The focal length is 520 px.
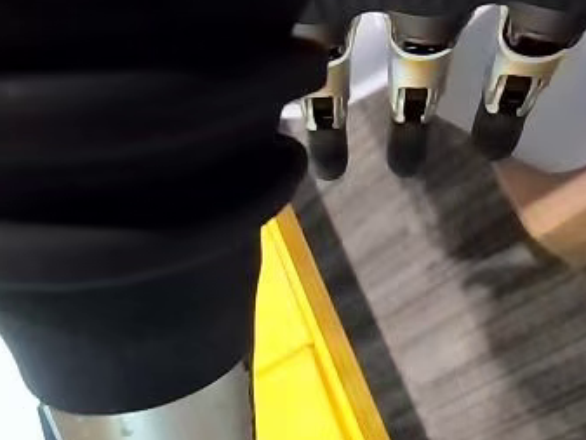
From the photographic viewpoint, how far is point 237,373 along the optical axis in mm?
73

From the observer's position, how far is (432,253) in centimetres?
65.8

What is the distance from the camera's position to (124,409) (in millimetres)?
65

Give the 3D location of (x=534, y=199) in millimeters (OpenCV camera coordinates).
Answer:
(193, -17, 410)

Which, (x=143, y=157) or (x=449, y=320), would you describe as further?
(x=449, y=320)

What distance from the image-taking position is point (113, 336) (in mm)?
61

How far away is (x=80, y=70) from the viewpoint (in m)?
0.049

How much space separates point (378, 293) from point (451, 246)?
4.59 inches

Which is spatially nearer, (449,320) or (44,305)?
(44,305)

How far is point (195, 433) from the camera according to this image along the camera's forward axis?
69 mm

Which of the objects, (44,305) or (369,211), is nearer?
(44,305)

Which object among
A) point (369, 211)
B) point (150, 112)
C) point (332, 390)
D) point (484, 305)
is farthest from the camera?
point (369, 211)

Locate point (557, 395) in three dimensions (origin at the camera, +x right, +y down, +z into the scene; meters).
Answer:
(0.289, 0.190, 0.535)

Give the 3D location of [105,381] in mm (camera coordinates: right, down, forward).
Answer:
(-23, 20, 63)

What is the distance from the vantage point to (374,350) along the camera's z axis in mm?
679

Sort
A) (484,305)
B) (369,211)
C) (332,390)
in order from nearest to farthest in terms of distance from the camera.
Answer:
1. (332,390)
2. (484,305)
3. (369,211)

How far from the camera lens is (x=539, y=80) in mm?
129

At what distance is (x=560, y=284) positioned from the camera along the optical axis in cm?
55.9

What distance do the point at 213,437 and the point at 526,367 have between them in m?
0.578

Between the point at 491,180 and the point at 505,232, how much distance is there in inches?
2.66

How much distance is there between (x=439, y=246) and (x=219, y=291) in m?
0.621

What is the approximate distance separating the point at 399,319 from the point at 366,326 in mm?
50
